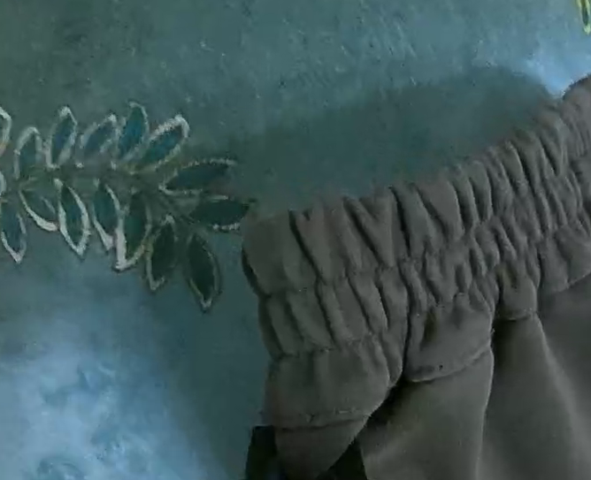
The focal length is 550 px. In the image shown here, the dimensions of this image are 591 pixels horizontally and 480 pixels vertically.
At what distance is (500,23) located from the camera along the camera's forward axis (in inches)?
9.10

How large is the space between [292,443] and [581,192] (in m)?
0.115

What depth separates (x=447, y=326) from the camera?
0.425 ft

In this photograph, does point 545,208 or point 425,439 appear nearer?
point 425,439

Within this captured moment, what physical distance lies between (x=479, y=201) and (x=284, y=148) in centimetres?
9.2

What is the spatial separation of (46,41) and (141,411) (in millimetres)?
155

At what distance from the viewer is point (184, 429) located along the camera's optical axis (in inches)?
7.92

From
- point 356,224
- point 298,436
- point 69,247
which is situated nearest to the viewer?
point 298,436

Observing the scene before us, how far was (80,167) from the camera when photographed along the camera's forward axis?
19.7cm

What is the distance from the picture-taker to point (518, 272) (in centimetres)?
14.3

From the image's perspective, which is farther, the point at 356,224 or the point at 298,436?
the point at 356,224

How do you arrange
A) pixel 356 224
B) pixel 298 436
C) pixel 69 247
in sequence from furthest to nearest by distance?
pixel 69 247 → pixel 356 224 → pixel 298 436

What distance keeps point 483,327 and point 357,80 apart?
125 millimetres

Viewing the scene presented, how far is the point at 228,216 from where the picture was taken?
20.7 centimetres

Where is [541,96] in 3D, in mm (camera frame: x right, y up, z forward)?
(116, 71, 234)

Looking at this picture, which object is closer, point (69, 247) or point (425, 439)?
point (425, 439)

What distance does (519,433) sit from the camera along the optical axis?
14.1 centimetres

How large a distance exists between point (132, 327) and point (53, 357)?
3.4 centimetres

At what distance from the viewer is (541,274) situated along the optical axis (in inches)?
5.82

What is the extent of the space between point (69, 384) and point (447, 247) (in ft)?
0.490

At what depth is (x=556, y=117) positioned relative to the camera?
6.04 inches

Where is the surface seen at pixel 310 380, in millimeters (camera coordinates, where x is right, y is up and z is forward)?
(3, -31, 115)

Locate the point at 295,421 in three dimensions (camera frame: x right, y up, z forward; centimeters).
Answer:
(0.0, -3.8, 11.0)
